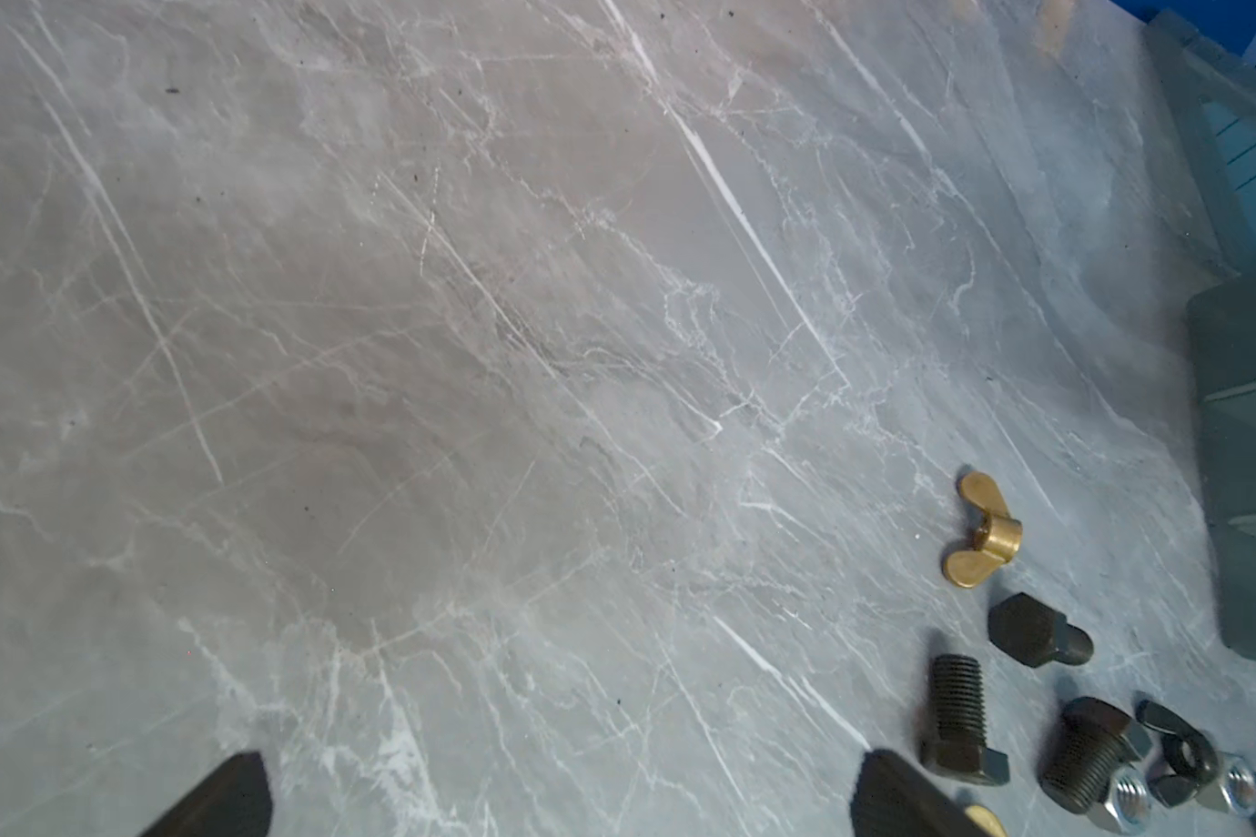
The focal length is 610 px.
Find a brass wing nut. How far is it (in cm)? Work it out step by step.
Location: (996, 542)
Edge pixels: (976, 585), (995, 482)
Size in pixels = sqrt((995 - 976)**2 + (585 - 482)**2) = 105 px
True size ~ 4.5 cm
Depth = focal length * true size / size in pixels = 610 * 4.5 / 105 = 26.1 cm
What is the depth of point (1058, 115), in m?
0.362
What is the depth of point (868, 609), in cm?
23.7
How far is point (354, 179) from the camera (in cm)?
20.6
